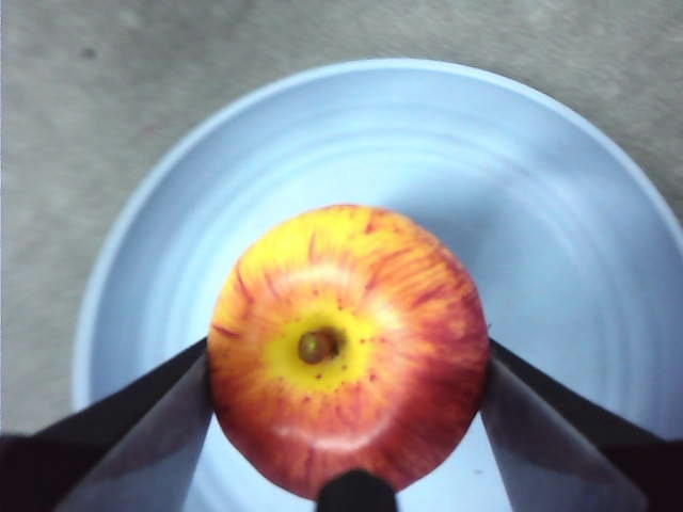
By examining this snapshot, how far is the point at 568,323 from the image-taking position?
0.562 ft

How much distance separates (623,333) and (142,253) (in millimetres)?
172

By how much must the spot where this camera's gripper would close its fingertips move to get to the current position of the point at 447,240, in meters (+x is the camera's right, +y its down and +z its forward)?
(0.036, -0.031, 0.044)

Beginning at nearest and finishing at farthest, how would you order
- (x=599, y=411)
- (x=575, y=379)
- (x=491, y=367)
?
1. (x=599, y=411)
2. (x=491, y=367)
3. (x=575, y=379)

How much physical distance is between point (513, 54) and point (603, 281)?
0.296ft

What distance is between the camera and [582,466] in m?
0.08

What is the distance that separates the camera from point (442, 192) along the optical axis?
180 mm

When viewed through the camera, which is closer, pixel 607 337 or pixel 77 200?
pixel 607 337

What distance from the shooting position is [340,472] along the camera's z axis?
98 millimetres

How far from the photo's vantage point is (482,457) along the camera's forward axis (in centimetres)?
16.9

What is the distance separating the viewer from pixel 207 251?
177mm

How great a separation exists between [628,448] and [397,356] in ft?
0.14

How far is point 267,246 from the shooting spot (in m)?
0.11

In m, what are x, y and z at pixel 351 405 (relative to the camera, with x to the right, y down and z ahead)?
(0.000, 0.031, 0.099)

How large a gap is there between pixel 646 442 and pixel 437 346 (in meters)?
0.04

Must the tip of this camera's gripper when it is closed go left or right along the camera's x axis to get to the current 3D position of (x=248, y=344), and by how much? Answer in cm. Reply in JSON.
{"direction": "left", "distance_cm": 2.2}

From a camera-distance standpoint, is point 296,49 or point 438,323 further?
point 296,49

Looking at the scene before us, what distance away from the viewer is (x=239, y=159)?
0.572 ft

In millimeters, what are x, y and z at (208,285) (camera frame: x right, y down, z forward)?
(-52, 11, 178)

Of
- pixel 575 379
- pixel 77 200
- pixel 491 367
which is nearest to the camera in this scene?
pixel 491 367

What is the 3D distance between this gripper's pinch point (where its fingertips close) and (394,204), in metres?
0.07

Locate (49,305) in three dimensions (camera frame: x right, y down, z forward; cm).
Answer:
(-11.6, 2.0, 18.7)

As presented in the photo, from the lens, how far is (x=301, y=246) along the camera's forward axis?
107 mm

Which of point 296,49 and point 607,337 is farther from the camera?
point 296,49

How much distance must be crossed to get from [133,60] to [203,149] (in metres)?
0.06

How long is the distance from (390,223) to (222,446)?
0.12m

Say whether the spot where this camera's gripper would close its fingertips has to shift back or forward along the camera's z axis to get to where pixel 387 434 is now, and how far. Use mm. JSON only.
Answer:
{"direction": "back", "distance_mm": 36}
